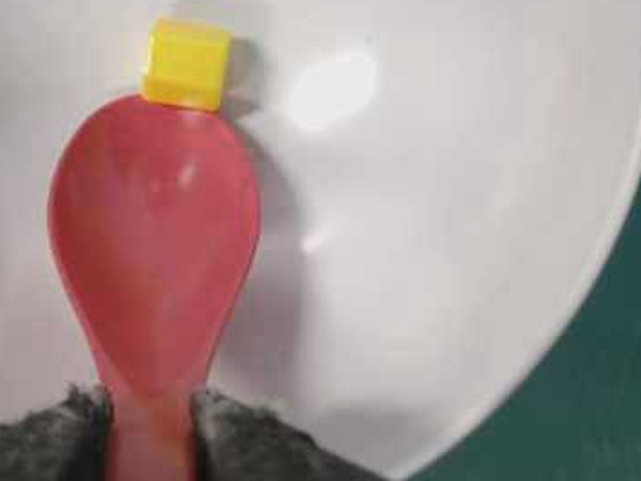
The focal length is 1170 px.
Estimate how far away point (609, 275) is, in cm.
24.3
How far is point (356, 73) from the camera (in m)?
0.22
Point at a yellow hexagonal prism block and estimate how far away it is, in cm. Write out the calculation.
Location: (188, 66)
Edges: (179, 108), (193, 22)
Apparent size = sqrt((193 - 179)^2 + (108 - 22)^2) = 87 px
True size ≈ 1.6 cm
Distance = focal length * true size / apparent size = 1170 * 1.6 / 87 = 21.5 cm
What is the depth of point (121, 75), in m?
0.23
